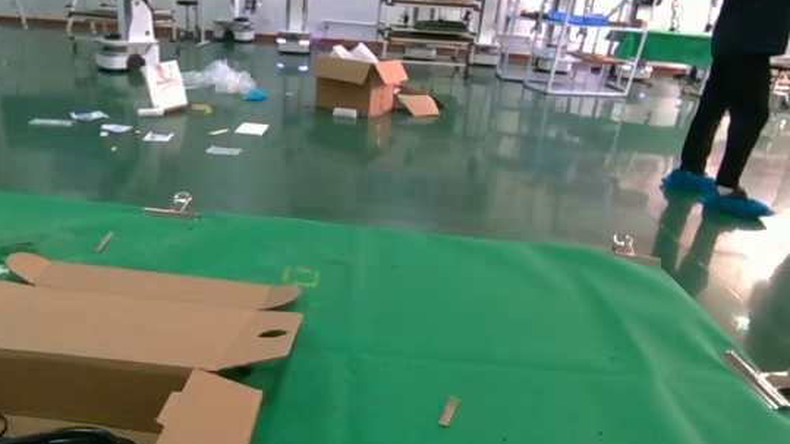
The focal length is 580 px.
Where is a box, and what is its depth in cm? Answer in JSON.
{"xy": [358, 85], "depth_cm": 403.7}
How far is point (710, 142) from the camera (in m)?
3.05
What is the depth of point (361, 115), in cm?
410.9
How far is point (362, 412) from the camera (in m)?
0.44
